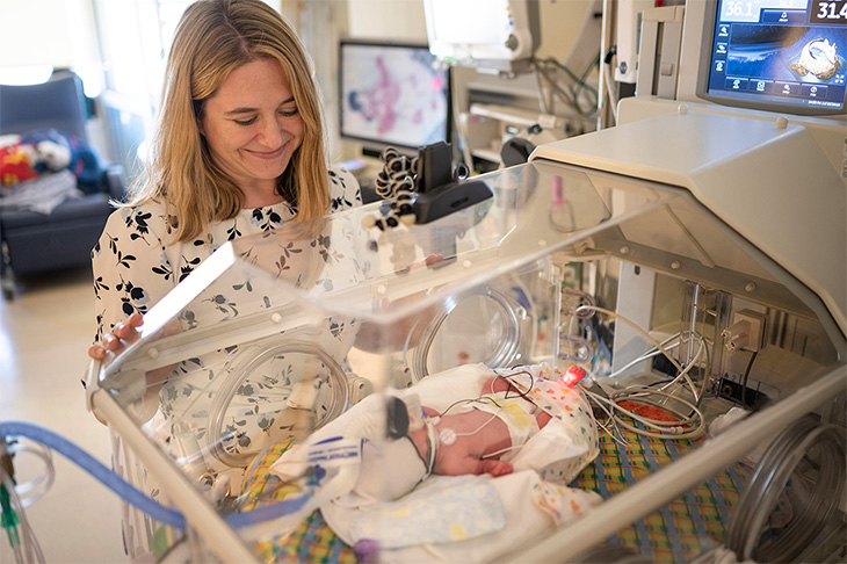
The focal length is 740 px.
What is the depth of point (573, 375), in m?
1.370
